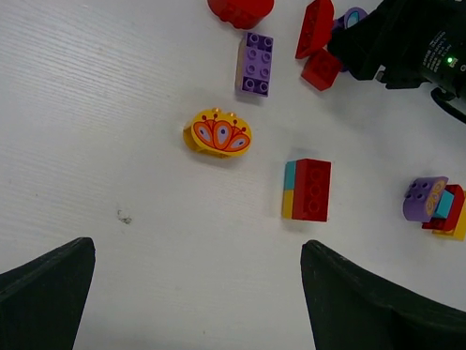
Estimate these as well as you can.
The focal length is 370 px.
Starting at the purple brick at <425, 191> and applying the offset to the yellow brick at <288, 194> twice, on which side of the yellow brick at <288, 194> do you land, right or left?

left

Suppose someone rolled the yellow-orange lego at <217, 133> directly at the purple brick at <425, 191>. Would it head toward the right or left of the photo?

right

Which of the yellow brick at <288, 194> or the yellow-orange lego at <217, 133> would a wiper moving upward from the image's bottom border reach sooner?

the yellow brick

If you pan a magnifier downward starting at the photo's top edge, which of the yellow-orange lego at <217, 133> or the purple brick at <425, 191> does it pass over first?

the yellow-orange lego

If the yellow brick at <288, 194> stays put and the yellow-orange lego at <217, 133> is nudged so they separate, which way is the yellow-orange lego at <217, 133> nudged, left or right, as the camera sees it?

left

